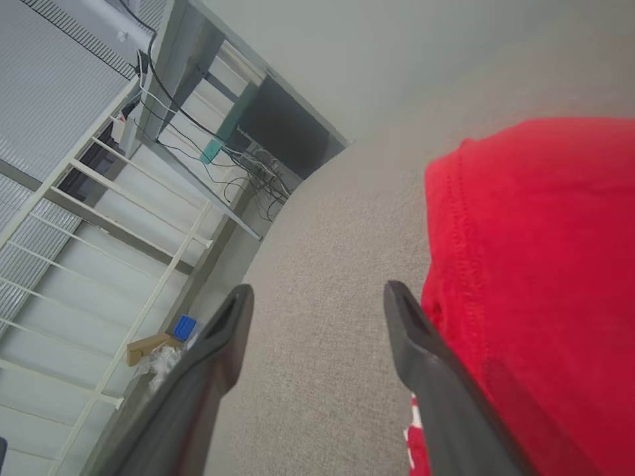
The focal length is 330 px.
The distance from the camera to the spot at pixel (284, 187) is 1.51m.
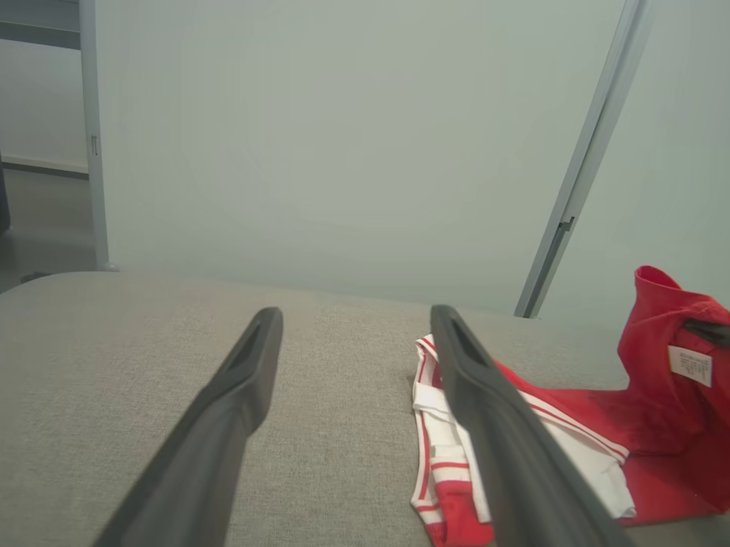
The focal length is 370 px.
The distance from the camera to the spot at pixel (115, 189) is 0.74m.
